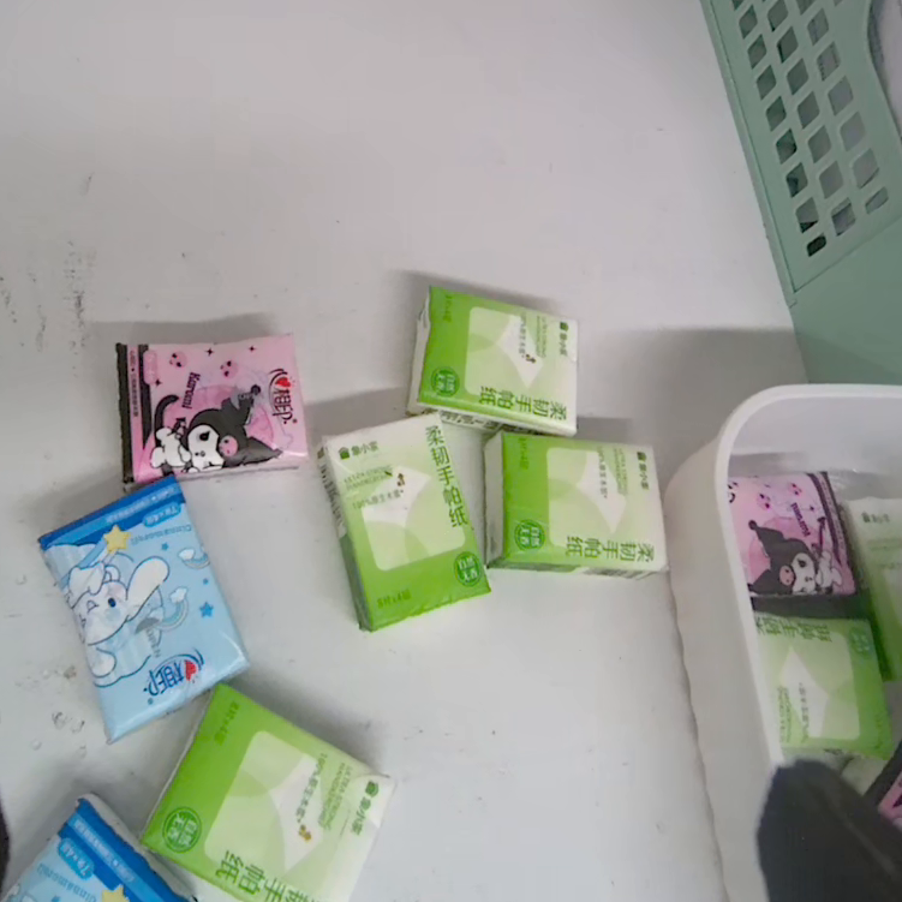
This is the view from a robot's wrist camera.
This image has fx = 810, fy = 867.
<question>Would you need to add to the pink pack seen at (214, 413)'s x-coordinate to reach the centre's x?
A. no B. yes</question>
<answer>B.</answer>
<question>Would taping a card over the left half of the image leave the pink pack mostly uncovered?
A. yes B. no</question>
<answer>B.</answer>
